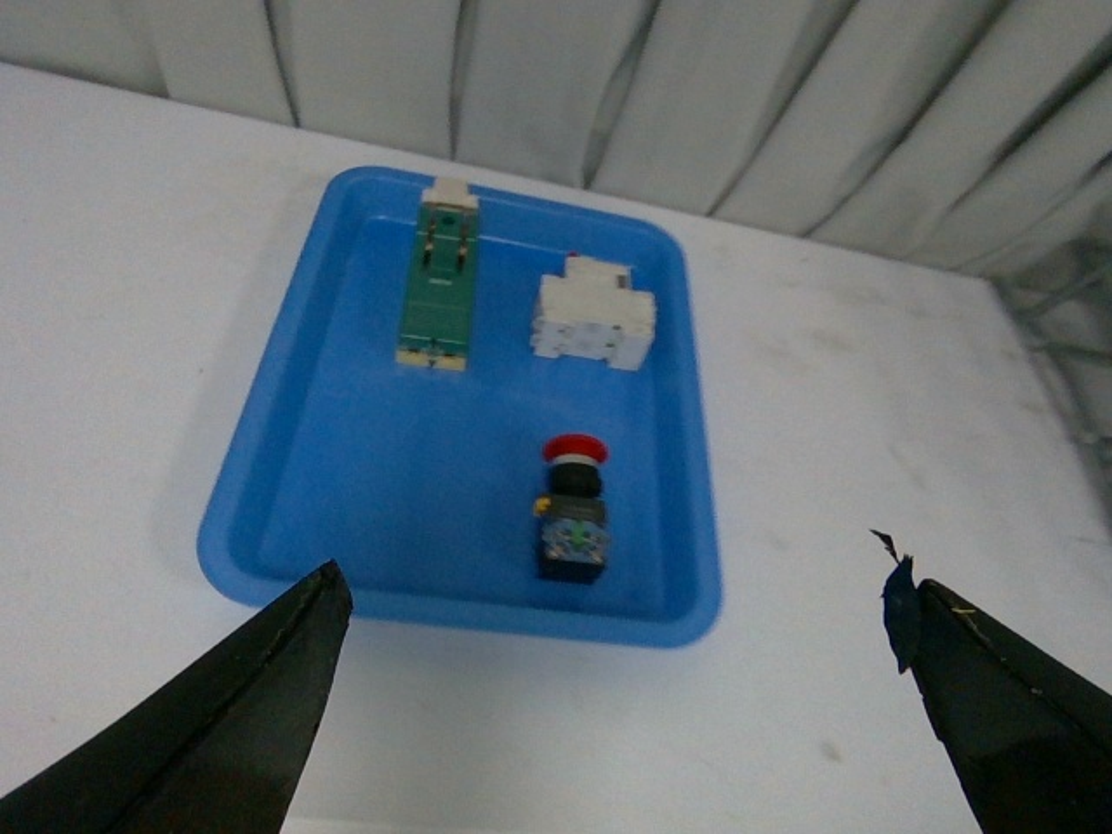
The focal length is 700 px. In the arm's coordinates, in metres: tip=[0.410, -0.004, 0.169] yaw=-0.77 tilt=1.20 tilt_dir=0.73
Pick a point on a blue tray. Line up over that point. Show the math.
Blue tray: at (277, 504)
Where the gripper would land: below the picture
Offset right in the picture ≈ -0.107 m
Offset up in the picture ≈ 0.149 m
Picture right, in the arm's axes = (cos(yaw), sin(yaw)) = (cos(-0.77), sin(-0.77)) = (0.718, -0.696)
Picture up, in the arm's axes = (-sin(yaw), cos(yaw)) = (0.696, 0.718)
Move = offset right · picture right + offset up · picture up = -0.107 · (0.718, -0.696) + 0.149 · (0.696, 0.718) = (0.027, 0.181) m
Goal = tip + move = (0.410, -0.004) + (0.027, 0.181) = (0.437, 0.177) m
Length of the move = √(0.027² + 0.181²) = 0.183 m
Lined up before moving (within 0.02 m)? 0.183 ≥ 0.02, so no
